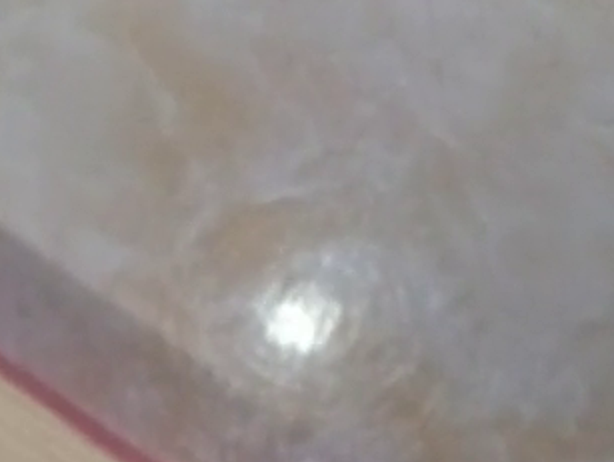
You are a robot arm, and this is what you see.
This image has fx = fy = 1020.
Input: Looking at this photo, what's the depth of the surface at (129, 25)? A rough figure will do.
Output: Maybe 17 cm.
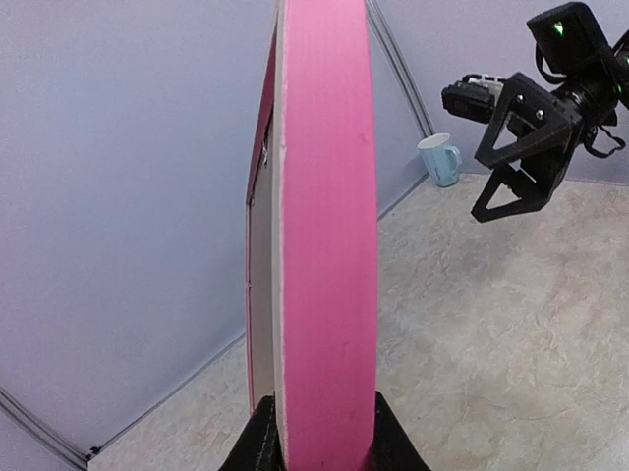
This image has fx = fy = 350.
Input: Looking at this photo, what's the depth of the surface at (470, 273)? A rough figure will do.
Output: Maybe 52 cm.
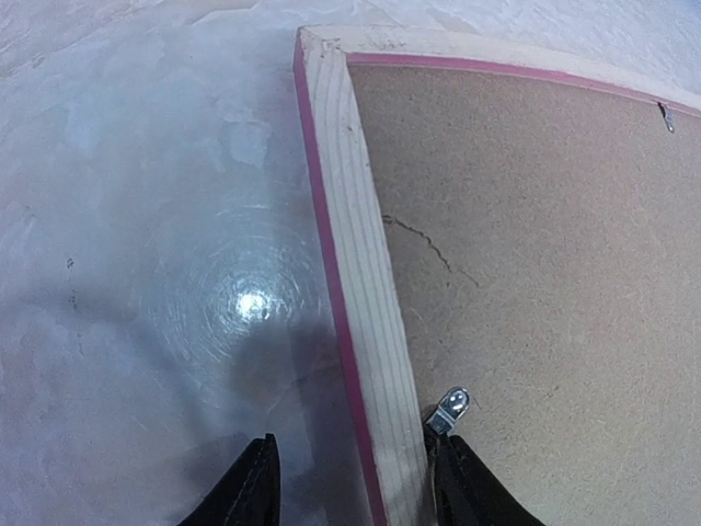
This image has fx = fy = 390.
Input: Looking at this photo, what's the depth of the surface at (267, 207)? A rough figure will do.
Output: Maybe 12 cm.
